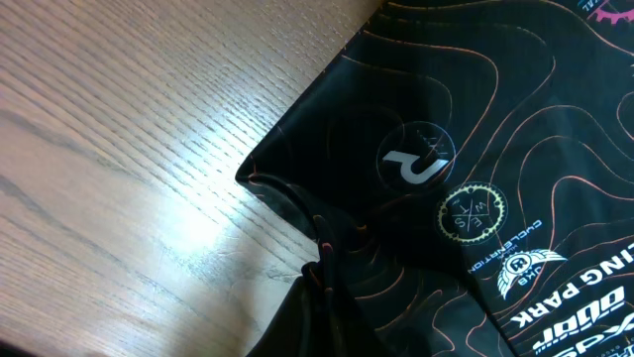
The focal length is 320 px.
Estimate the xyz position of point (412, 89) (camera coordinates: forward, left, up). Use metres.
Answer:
(0.165, -0.048, 0.046)

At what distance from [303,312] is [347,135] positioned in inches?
4.74

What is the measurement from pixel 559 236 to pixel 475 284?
5.7 cm

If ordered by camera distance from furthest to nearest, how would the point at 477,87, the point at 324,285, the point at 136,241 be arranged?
the point at 136,241
the point at 477,87
the point at 324,285

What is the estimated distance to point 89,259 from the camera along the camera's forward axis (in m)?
0.221

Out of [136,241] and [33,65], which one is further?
[136,241]

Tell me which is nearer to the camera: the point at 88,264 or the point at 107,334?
the point at 88,264

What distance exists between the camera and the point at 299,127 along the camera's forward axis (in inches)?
6.98

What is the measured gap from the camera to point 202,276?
22.4cm

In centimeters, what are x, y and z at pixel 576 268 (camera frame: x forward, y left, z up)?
(20.4, -16.4, -5.7)

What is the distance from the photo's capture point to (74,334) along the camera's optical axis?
0.251 m

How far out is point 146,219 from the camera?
0.680ft

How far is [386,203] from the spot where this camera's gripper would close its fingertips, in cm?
10.5

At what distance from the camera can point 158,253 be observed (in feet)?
0.715

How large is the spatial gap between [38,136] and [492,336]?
318 millimetres

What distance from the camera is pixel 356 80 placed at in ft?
0.544

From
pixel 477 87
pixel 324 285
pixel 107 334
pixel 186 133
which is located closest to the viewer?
pixel 324 285

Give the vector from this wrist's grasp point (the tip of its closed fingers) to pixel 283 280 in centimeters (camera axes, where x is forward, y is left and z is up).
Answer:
(12.9, 2.4, -3.7)

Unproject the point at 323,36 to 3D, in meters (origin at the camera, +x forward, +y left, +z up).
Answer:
(0.162, -0.002, 0.072)

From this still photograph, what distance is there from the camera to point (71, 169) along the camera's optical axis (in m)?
0.195

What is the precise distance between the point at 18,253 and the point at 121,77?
155 millimetres

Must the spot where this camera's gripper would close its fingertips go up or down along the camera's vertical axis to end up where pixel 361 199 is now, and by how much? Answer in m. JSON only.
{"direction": "up", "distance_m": 0.021}

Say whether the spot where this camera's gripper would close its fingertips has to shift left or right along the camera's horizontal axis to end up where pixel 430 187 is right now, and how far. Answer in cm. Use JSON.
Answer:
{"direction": "right", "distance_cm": 6.5}

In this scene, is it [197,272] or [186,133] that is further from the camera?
[197,272]

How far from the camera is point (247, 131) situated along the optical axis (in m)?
0.183

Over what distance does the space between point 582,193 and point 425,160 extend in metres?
0.097

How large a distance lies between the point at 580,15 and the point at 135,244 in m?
0.283
